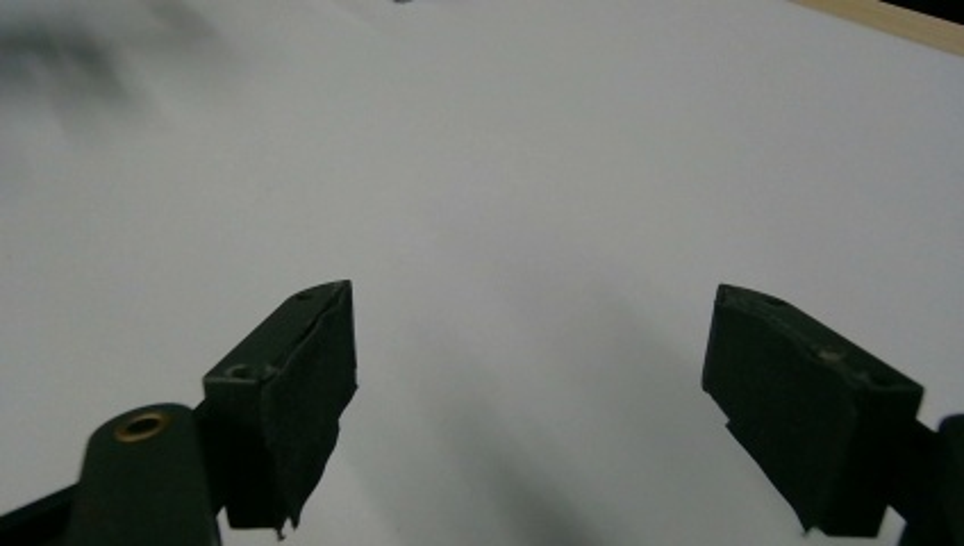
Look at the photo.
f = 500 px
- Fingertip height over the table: 6.1 cm.
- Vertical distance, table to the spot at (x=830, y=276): 0.0 cm.
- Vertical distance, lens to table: 15.6 cm.
